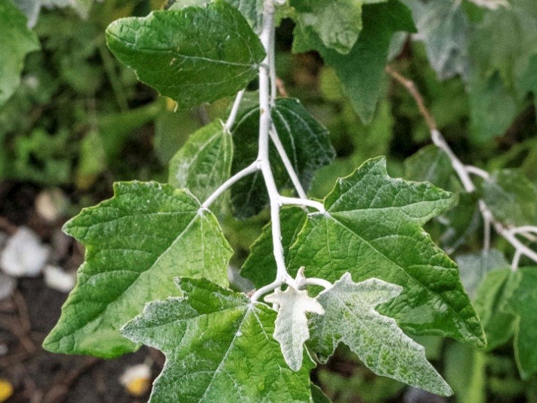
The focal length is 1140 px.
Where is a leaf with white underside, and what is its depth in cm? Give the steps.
Position in the image: (390, 249)
Endpoints: (330, 194), (482, 336)
Size in pixels = √((482 - 330)² + (336 - 194)²) = 208 px
Real size ≈ 7.4 cm
Depth = focal length · real size / size in pixels = 1140 · 7.4 / 208 = 40.6 cm
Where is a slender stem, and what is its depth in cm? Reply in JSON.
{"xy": [467, 178], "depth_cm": 56.3}
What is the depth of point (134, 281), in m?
0.415
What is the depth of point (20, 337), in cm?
103.5
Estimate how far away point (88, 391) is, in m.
1.004
